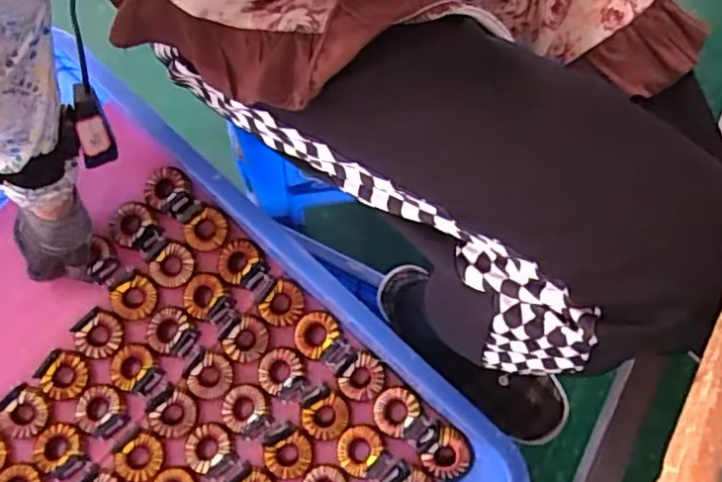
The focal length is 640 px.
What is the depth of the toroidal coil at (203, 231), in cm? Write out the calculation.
Edges: (189, 245), (225, 216)
True span ≈ 4.9 cm
Span in the image = √((225 - 189)² + (245 - 216)²) = 46 px
Distance from the camera = focal length · true span / span in the image = 640 · 4.9 / 46 = 68.2 cm
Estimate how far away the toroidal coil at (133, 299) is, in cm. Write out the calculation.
Edges: (109, 296), (158, 296)
True span ≈ 5.3 cm
Span in the image = 158 - 109 = 49 px
Distance from the camera = focal length · true span / span in the image = 640 · 5.3 / 49 = 69.2 cm
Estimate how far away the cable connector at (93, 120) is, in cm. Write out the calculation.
Edges: (81, 83), (101, 165)
True span ≈ 7.3 cm
Span in the image = √((101 - 81)² + (165 - 83)²) = 84 px
Distance from the camera = focal length · true span / span in the image = 640 · 7.3 / 84 = 55.6 cm
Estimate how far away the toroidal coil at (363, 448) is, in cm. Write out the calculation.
Edges: (372, 428), (342, 468)
True span ≈ 5.0 cm
Span in the image = √((372 - 342)² + (468 - 428)²) = 50 px
Distance from the camera = focal length · true span / span in the image = 640 · 5.0 / 50 = 64.0 cm
